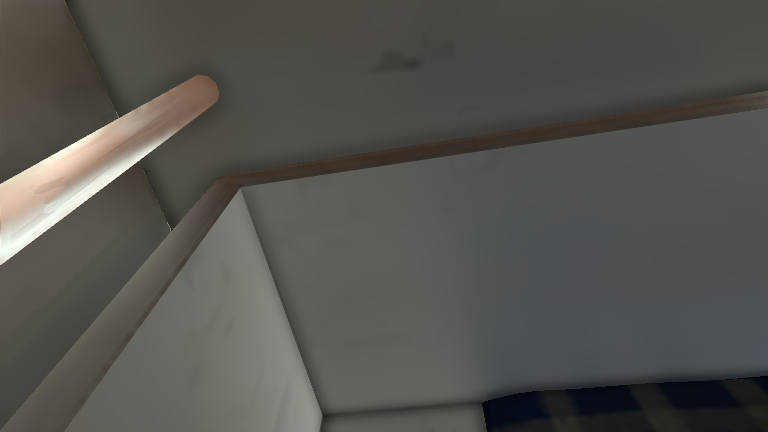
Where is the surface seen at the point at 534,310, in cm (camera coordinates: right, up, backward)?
(5.5, -3.4, -16.8)

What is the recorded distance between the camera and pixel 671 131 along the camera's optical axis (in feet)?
0.440

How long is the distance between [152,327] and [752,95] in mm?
173

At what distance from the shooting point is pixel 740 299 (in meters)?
0.162

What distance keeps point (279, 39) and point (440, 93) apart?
5.1 centimetres

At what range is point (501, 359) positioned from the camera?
0.593ft

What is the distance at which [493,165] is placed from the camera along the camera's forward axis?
14.1 centimetres

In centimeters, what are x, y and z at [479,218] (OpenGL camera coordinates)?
(3.1, -0.1, -15.1)

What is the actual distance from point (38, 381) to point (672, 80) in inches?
7.40

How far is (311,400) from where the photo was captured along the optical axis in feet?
0.618

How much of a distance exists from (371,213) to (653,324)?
4.42 inches

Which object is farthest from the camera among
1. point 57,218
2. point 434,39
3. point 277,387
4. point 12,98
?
point 277,387

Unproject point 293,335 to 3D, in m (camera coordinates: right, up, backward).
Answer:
(-0.035, -0.046, -0.178)

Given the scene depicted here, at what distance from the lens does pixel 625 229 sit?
150 mm

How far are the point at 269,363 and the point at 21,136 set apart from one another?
94mm

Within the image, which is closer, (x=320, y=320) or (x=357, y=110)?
(x=357, y=110)

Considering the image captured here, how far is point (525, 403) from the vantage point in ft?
0.597

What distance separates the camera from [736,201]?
5.67 inches

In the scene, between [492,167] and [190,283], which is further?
[492,167]

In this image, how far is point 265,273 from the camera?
15.9cm

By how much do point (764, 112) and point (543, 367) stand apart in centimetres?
11.2

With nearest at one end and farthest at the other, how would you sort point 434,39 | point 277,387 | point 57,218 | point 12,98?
1. point 57,218
2. point 12,98
3. point 434,39
4. point 277,387

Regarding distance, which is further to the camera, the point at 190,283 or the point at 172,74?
the point at 172,74
